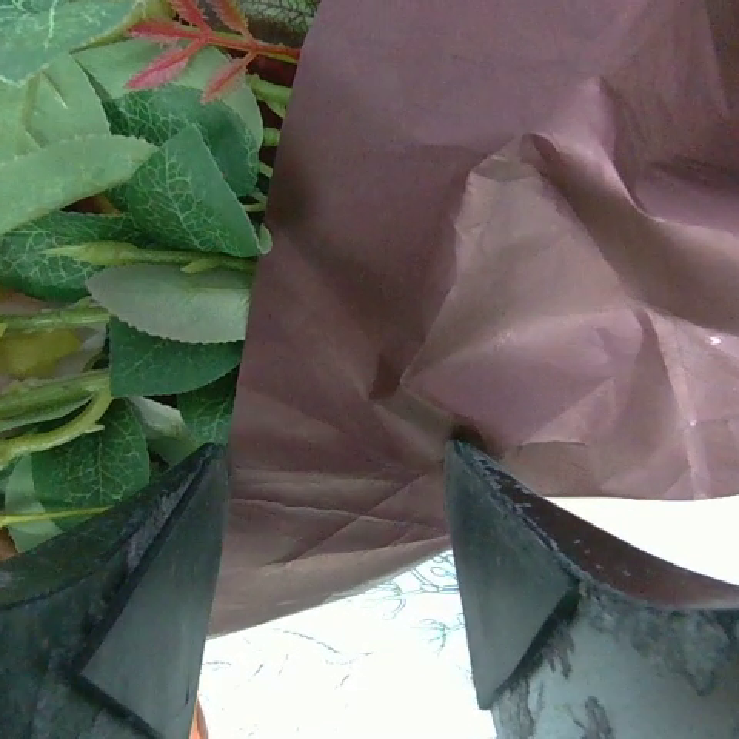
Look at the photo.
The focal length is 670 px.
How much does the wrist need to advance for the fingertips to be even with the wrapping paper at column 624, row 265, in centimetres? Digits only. 1.4
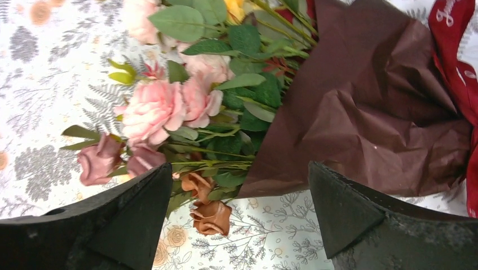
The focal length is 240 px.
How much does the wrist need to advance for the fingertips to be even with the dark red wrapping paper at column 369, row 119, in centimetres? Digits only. 6.7
